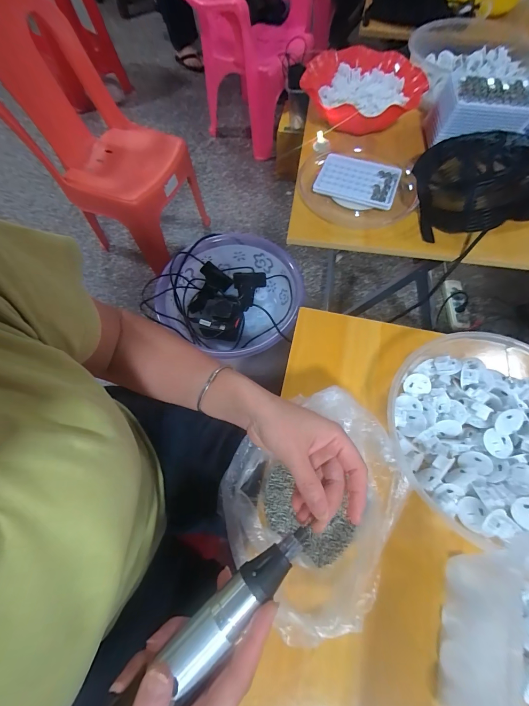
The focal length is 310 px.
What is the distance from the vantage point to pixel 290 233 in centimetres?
51.1

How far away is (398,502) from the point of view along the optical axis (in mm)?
329

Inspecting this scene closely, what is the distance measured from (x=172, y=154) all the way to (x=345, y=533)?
4.298ft

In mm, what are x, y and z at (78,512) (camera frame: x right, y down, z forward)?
(-129, 111, 219)

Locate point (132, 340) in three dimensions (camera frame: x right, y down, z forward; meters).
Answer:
(-0.151, -0.014, 0.354)

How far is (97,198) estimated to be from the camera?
108.7 cm

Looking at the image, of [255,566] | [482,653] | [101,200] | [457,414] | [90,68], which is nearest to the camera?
[255,566]

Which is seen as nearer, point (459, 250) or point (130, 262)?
point (459, 250)

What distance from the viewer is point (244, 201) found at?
1469 mm

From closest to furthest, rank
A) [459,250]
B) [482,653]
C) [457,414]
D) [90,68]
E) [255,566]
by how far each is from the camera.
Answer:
[255,566] → [482,653] → [457,414] → [459,250] → [90,68]

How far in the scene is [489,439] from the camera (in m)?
0.375

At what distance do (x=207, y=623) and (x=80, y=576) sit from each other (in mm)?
94

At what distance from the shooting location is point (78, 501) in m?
0.219

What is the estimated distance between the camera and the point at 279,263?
2.313 ft

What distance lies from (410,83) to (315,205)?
444mm

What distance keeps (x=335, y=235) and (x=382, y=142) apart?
0.379 metres

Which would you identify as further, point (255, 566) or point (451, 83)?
point (451, 83)

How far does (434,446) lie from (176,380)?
313 millimetres

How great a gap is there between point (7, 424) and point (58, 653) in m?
0.146

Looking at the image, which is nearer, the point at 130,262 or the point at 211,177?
the point at 130,262

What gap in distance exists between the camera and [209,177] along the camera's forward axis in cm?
162.7

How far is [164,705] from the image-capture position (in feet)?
0.596

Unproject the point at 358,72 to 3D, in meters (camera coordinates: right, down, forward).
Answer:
(0.222, -0.657, 0.718)
